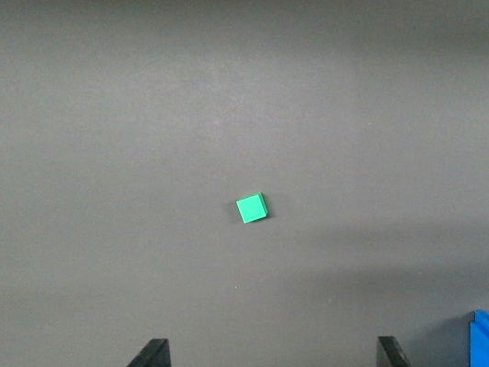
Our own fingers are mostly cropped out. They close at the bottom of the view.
In the picture from the camera on the wrist, what's the up/down difference between the green cube at <252, 207> and the gripper's direction line?
(1) 56 millimetres down
(2) 56 millimetres up
2
Relative to the TCP, is the green cube at <252, 207> off to the right?
(1) No
(2) Yes
1
From the tips of the fingers, how far forward along the approach axis is the green cube at <252, 207>?
(1) 683 millimetres
(2) 396 millimetres
(3) 2031 millimetres
(4) 1178 millimetres
2
